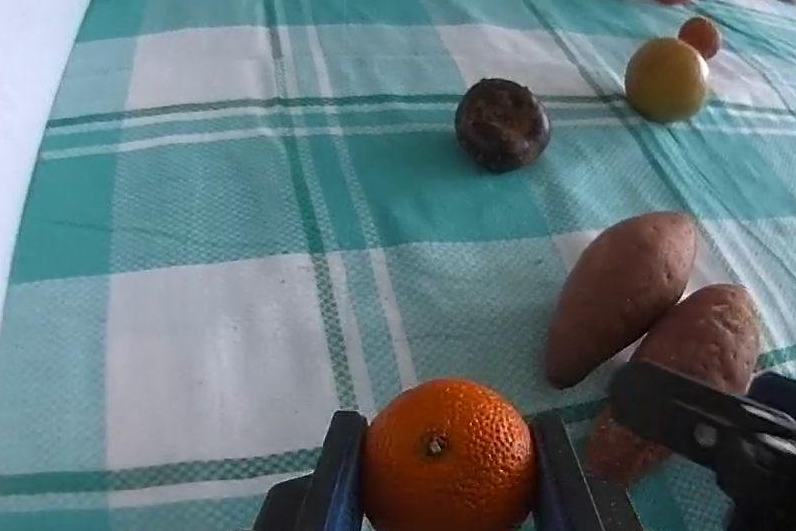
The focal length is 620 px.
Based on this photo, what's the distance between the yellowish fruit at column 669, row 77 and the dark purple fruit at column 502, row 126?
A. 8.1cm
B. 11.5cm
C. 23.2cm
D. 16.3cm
B
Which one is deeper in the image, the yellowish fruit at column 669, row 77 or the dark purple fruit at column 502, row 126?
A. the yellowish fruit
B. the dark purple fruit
A
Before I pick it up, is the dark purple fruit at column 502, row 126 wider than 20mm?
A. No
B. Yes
B
